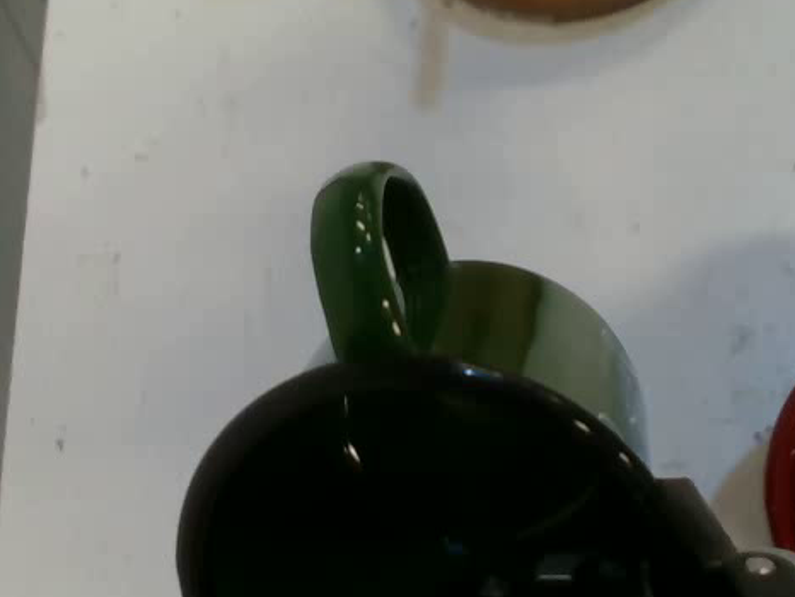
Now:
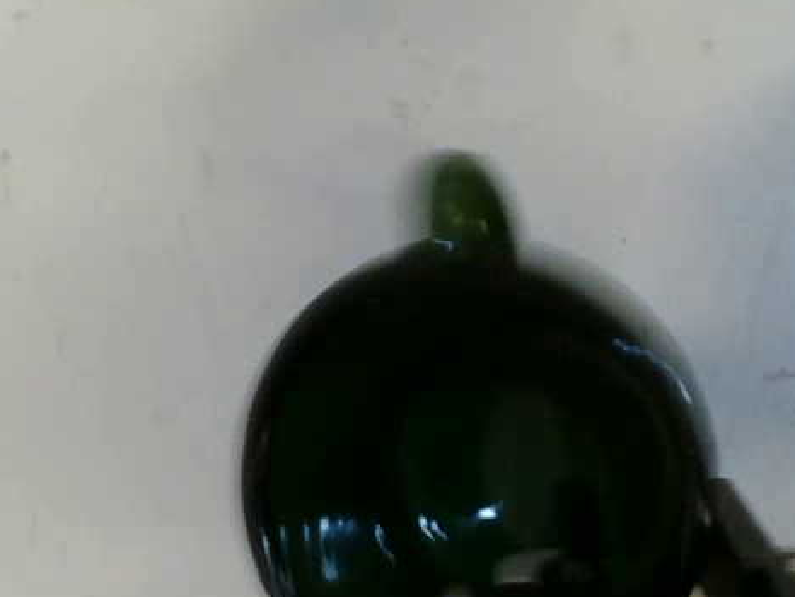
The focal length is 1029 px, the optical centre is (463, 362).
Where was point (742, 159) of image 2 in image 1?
[656, 309]
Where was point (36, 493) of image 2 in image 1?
[110, 513]
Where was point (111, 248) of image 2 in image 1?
[190, 332]
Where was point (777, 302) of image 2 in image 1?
[672, 413]
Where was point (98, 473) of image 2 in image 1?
[159, 500]
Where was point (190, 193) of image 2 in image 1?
[254, 297]
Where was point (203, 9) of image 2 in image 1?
[279, 165]
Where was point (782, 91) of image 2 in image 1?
[686, 264]
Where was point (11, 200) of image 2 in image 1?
[117, 290]
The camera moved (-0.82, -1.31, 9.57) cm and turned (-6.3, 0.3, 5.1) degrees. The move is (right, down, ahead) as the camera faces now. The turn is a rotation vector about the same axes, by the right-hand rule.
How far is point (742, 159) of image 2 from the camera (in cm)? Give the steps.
Match in image 1: (656, 309)
Lens distortion: small
Corrected for the turn = (656, 309) rotated by (6.3, -0.3, -5.1) degrees = (642, 178)
Shift in x = 642 − 742 = -100 px
Pixels from centre = 642 − 463 = 179 px
Depth = (focal length × move right − pixels from centre × move ahead) / shift = (1029 × (-0.82) − 179 × 9.57) / (-100) = (-843.78 − 1713.03) / (-100) = -2556.81 / (-100) = 25.6 cm
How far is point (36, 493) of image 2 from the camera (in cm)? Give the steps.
Match in image 1: (110, 513)
Lens distortion: small
Corrected for the turn = (110, 513) rotated by (6.3, -0.3, -5.1) degrees = (118, 430)
Shift in x = 118 − 36 = 82 px
Pixels from centre = 118 − 463 = -345 px
Depth = (focal length × move right − pixels from centre × move ahead) / shift = (1029 × (-0.82) − (-345) × 9.57) / 82 = (-843.78 − (-3301.65)) / 82 = 2457.87 / 82 = 30.0 cm
